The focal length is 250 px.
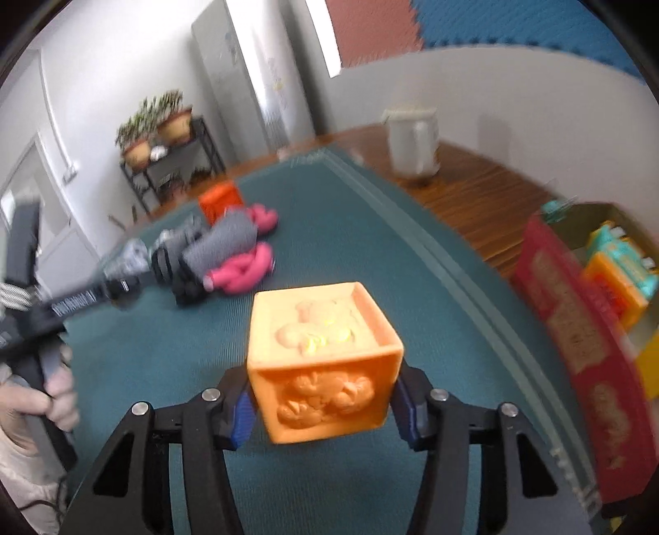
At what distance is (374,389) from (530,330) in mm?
138

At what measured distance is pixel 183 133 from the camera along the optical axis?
3.780 feet

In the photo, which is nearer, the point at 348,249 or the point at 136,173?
the point at 348,249

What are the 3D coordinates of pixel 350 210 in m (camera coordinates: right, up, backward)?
(0.035, 0.088, -0.311)

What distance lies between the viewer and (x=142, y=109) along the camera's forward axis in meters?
1.004

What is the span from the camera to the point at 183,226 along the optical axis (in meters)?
0.308

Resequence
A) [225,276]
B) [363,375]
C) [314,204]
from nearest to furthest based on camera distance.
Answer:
[363,375] → [225,276] → [314,204]

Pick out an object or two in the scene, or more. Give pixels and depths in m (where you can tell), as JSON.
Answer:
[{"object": "red box", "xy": [576, 329]}, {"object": "pale orange cube", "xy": [323, 361], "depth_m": 0.082}, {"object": "counter", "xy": [370, 255], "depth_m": 0.239}]

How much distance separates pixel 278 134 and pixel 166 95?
0.795 meters

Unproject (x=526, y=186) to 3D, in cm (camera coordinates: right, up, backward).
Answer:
(30.6, 14.1, -26.9)

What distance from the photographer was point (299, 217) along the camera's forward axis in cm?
33.1

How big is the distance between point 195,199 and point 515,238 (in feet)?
2.215

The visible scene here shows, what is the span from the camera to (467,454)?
4.7cm

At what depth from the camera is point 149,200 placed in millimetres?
1554

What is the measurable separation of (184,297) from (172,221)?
1.218 feet

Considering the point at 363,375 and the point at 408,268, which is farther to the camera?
the point at 408,268

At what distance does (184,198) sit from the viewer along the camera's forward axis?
0.639 metres

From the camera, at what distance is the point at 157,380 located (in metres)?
0.190
